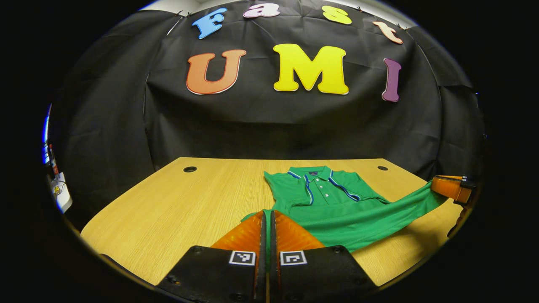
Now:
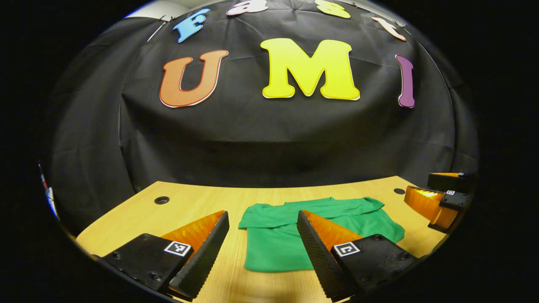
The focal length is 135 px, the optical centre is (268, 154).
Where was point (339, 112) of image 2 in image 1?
[331, 103]
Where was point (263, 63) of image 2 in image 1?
[275, 63]
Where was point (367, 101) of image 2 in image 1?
[354, 95]
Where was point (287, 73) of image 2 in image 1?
[293, 73]
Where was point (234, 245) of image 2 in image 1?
[255, 190]
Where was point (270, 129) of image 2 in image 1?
[278, 114]
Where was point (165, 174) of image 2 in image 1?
[185, 152]
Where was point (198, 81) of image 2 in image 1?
[221, 74]
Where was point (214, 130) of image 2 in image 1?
[235, 113]
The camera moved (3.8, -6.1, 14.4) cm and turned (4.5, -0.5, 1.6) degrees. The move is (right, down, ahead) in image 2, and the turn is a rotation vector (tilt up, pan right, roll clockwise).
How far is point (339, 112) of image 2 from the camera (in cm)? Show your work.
Same point in image 1: (331, 103)
Lens distortion: too large to triangulate
Depth ≈ 39.3 cm
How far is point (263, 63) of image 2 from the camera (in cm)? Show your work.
Same point in image 1: (275, 63)
Lens distortion: too large to triangulate
Depth ≈ 39.5 cm
